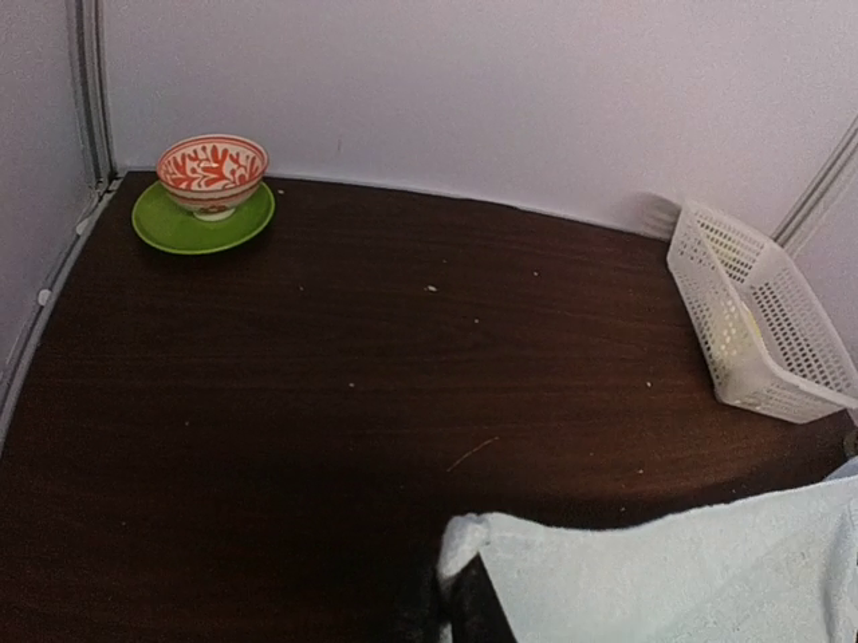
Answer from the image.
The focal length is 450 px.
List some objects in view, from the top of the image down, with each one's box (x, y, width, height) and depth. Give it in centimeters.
1. red patterned bowl: [157, 134, 111, 87]; 42.6 cm
2. green plate: [131, 182, 144, 73]; 38.0 cm
3. white plastic basket: [668, 202, 190, 221]; 58.0 cm

